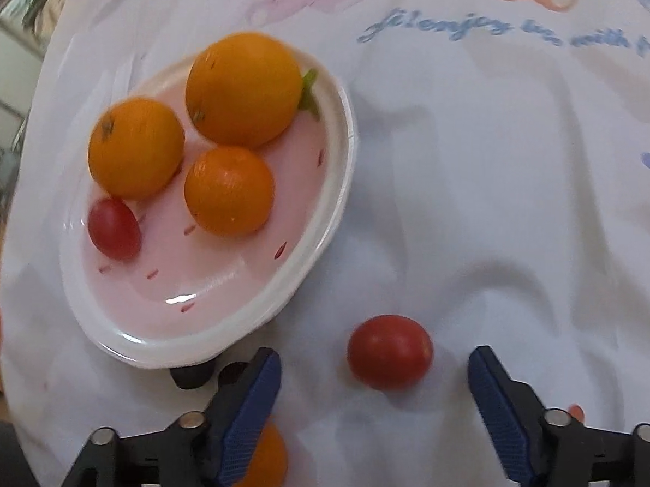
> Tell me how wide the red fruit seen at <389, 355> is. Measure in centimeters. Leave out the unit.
3.0
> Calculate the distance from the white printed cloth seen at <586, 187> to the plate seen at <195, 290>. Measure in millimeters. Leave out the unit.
197
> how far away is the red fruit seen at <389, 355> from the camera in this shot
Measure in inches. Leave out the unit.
4.4
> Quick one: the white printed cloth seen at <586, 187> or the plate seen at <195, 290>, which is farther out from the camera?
plate
